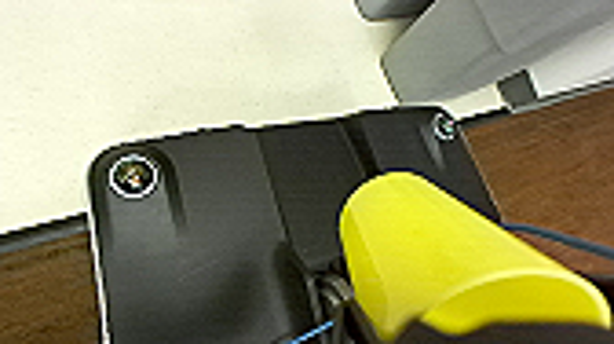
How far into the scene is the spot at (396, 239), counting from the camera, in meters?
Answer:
0.142 m
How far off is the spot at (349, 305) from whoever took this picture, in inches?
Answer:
5.8 in
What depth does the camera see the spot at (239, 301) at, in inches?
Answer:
16.2 in
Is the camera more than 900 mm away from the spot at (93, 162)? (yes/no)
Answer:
No
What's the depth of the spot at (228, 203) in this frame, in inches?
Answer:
17.8 in
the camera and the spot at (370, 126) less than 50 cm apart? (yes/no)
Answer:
No
